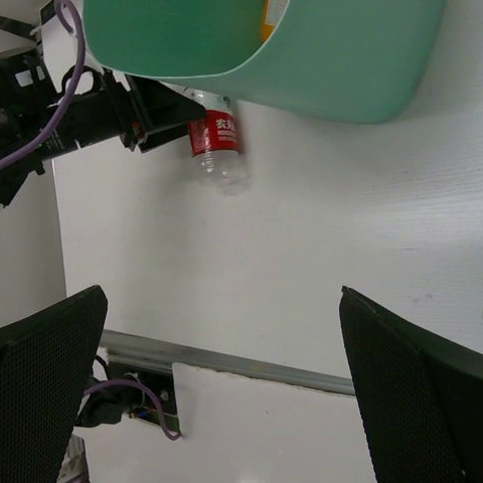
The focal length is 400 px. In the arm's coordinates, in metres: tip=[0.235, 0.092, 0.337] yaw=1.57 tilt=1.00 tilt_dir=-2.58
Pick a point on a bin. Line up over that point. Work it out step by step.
Bin: pixel (319, 60)
Where the gripper would land: (437, 242)
Error right in the picture ≈ -0.029 m
Error up in the picture ≈ 0.127 m
Picture right, in the arm's axes = (cos(yaw), sin(yaw)) = (cos(1.57), sin(1.57)) = (0.001, 1.000)
Picture up, in the arm's axes = (-sin(yaw), cos(yaw)) = (-1.000, 0.001)
Move = error right × picture right + error up × picture up = -0.029 × (0.001, 1.000) + 0.127 × (-1.000, 0.001) = (-0.127, -0.029) m
Target = tip + move = (0.235, 0.092) + (-0.127, -0.029) = (0.108, 0.063) m
Distance to move = √((-0.127)² + (-0.029)²) = 0.130 m
Lined up before the move (within 0.02 m)? 0.130 ≥ 0.02, so no
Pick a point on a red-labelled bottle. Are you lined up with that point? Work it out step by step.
Red-labelled bottle: pixel (215, 141)
Where the gripper would land: (437, 242)
Error right in the picture ≈ -0.263 m
Error up in the picture ≈ 0.122 m
Picture right, in the arm's axes = (cos(yaw), sin(yaw)) = (cos(1.57), sin(1.57)) = (0.001, 1.000)
Picture up, in the arm's axes = (-sin(yaw), cos(yaw)) = (-1.000, 0.001)
Move = error right × picture right + error up × picture up = -0.263 × (0.001, 1.000) + 0.122 × (-1.000, 0.001) = (-0.122, -0.263) m
Target = tip + move = (0.235, 0.092) + (-0.122, -0.263) = (0.113, -0.171) m
Distance to move = √((-0.122)² + (-0.263)²) = 0.290 m
Lined up (within 0.02 m)? 0.290 ≥ 0.02, so no
